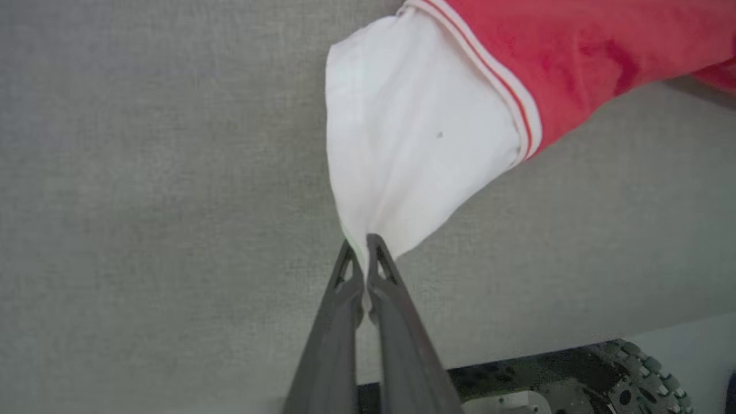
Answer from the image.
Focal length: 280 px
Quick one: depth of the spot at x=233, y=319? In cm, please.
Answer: 17.7 centimeters
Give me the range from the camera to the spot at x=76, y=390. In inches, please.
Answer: 6.6 inches
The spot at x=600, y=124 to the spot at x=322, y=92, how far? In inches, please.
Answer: 7.7 inches
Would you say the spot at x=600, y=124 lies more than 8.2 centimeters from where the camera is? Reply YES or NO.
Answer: YES
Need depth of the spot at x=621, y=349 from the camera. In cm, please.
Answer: 46.9 centimeters
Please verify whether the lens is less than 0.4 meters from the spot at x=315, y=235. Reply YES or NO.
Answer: YES
